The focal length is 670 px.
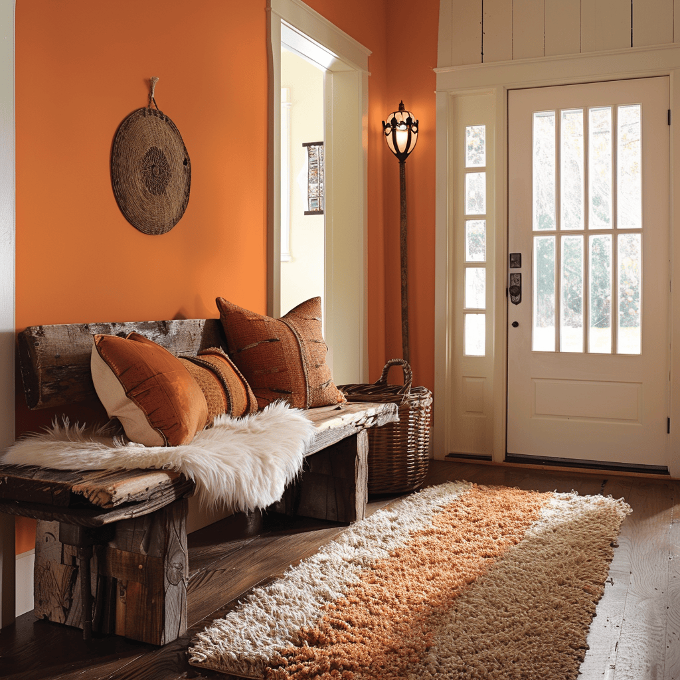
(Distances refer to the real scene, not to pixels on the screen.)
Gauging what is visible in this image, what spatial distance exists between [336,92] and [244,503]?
2783mm

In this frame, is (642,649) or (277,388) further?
(277,388)

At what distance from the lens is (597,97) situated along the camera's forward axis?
3.59m

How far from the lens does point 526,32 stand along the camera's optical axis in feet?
12.2

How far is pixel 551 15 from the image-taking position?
3.67 m

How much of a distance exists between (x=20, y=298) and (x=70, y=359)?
21 cm

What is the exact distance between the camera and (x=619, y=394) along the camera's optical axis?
3.59 meters

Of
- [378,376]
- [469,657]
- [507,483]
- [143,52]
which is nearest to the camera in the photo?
[469,657]

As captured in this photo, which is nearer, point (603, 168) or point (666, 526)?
point (666, 526)

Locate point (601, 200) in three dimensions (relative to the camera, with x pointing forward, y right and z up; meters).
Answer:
(3.60, 1.40, 0.74)

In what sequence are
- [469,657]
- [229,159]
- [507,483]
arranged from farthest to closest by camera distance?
[507,483] → [229,159] → [469,657]

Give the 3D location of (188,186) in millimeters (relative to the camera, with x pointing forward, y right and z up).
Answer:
(2486, -557, 565)

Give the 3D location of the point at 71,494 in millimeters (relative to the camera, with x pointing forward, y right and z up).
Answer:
(1504, -599, -344)

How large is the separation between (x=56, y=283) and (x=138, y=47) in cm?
87

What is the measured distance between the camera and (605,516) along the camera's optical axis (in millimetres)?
2732

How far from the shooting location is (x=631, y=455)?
11.8 ft

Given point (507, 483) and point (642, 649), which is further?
point (507, 483)

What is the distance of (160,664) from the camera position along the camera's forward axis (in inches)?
63.5

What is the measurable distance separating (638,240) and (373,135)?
1.60 meters

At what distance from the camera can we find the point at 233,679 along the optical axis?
155 centimetres

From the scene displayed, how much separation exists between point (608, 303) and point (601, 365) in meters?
0.33

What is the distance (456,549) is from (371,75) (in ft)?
9.07

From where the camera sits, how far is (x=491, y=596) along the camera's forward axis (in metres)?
1.95
